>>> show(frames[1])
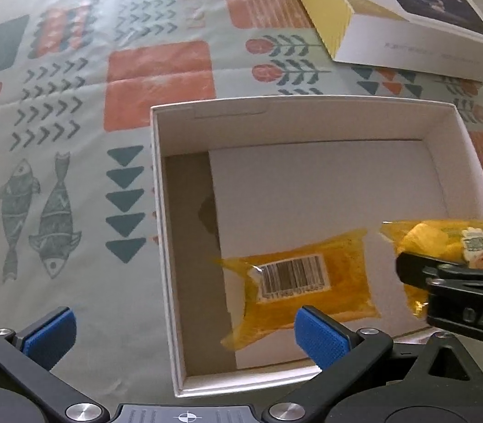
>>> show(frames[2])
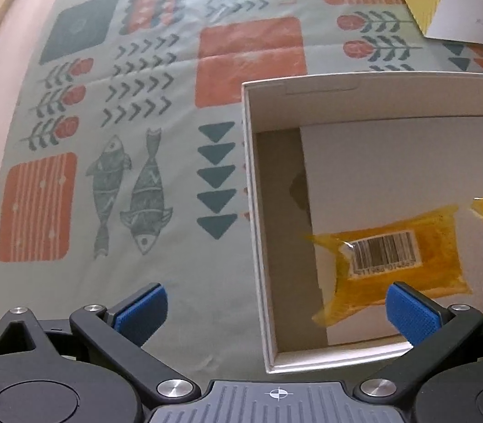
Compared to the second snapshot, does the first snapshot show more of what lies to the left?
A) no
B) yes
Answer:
A
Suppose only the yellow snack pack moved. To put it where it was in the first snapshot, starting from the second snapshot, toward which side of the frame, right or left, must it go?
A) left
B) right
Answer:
A
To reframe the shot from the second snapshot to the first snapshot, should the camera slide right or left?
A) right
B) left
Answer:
A
